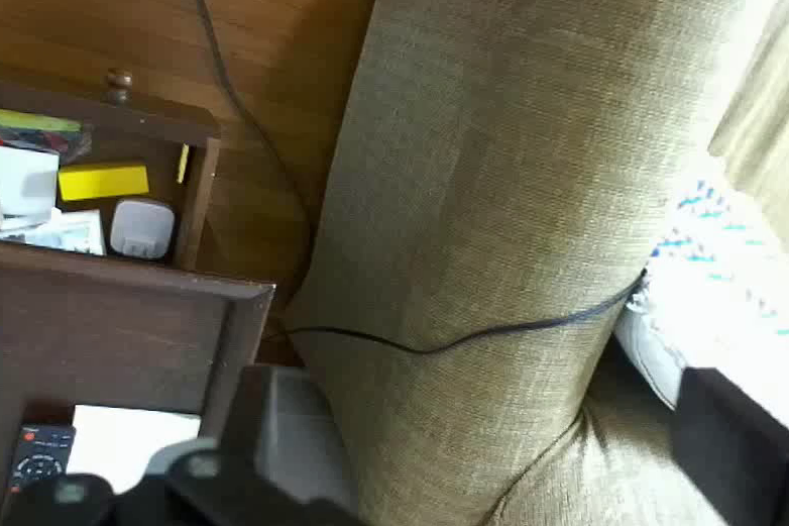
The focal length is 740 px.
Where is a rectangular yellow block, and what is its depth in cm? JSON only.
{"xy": [103, 180], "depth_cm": 71.5}
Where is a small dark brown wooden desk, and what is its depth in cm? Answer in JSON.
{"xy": [113, 341], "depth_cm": 70.4}
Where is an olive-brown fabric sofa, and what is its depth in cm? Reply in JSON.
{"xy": [486, 198], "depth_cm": 81.3}
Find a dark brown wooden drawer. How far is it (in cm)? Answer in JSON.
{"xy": [3, 78], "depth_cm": 63.2}
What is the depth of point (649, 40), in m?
0.687
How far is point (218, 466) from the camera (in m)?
0.115
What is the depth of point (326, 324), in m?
1.246
